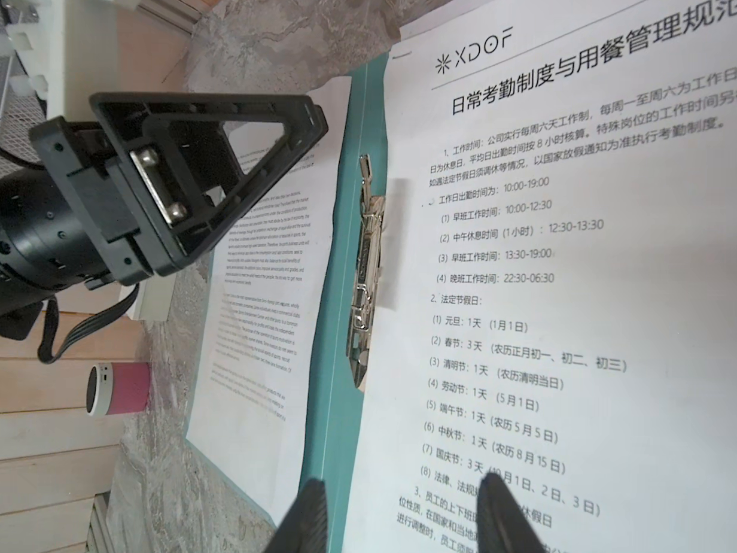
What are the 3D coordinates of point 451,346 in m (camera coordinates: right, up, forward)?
(0.041, -0.032, 0.195)

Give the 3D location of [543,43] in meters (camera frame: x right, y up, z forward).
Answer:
(0.080, 0.100, 0.178)

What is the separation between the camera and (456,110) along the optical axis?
8.30 inches

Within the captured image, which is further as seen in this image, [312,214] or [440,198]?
[312,214]

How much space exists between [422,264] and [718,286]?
0.125m

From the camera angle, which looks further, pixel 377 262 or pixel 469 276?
pixel 377 262

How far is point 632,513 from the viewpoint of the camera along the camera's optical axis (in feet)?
0.433

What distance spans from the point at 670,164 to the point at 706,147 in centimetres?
1.1

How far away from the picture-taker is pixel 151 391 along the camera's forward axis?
540 mm

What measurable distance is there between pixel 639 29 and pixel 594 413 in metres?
0.139

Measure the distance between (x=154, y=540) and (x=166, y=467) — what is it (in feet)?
0.259

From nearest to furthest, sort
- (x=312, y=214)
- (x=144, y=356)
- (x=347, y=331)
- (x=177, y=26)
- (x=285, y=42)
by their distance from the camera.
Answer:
(x=347, y=331) → (x=312, y=214) → (x=285, y=42) → (x=144, y=356) → (x=177, y=26)

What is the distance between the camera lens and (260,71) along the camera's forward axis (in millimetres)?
410

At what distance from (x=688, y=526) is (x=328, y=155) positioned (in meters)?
0.269

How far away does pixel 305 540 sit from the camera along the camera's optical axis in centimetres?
7.5

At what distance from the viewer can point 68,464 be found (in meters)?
0.660

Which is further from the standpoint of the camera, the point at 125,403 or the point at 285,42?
the point at 125,403

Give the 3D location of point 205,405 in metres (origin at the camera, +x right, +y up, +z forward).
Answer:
(-0.159, -0.119, 0.408)

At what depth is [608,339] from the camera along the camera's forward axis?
14.3 cm

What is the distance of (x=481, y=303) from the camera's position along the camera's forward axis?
18.5 cm

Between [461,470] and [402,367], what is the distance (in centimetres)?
5.6

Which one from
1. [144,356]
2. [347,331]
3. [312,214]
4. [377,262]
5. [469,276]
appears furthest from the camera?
[144,356]

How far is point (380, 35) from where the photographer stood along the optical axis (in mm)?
273
